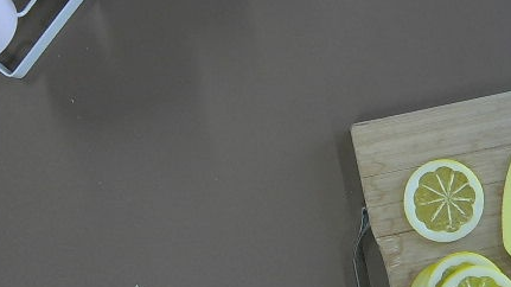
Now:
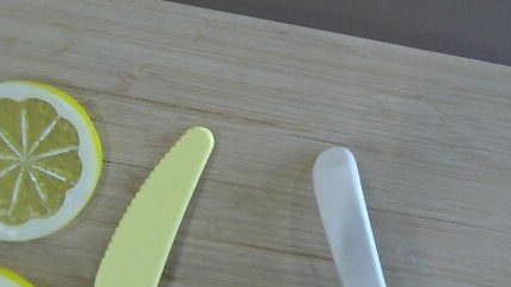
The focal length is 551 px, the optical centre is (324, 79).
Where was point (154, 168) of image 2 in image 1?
[506, 179]
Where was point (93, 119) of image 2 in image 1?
[468, 167]
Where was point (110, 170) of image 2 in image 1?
[485, 188]
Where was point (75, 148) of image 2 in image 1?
[467, 183]
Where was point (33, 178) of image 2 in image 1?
[455, 205]
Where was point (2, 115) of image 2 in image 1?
[429, 181]
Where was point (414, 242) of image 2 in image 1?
out of view
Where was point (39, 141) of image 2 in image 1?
[450, 186]
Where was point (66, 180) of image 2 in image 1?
[470, 200]
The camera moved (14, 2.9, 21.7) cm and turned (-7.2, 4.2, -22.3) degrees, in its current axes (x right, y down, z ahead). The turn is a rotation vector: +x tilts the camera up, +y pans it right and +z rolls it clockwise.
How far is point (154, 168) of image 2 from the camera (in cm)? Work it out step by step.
Match in image 1: (506, 179)
Lens distortion: small
Without the rotation = (506, 179) rotated by (7.2, -4.2, 22.3) degrees = (424, 160)
Shift in x = 424 - 154 = 270 px
Pixels from centre = 424 - 324 = 100 px
Depth = (focal length * move right - pixels from centre * move ahead) / shift = (551 * 14 - 100 * 21.7) / 270 = (7714 - 2170) / 270 = 5544 / 270 = 20.5 cm
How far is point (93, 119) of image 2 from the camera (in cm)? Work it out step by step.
Match in image 1: (468, 167)
Lens distortion: small
Without the rotation = (468, 167) rotated by (7.2, -4.2, 22.3) degrees = (395, 137)
Shift in x = 395 - 93 = 302 px
Pixels from centre = 395 - 324 = 71 px
Depth = (focal length * move right - pixels from centre * move ahead) / shift = (551 * 14 - 71 * 21.7) / 302 = (7714 - 1540.7) / 302 = 6173.3 / 302 = 20.4 cm
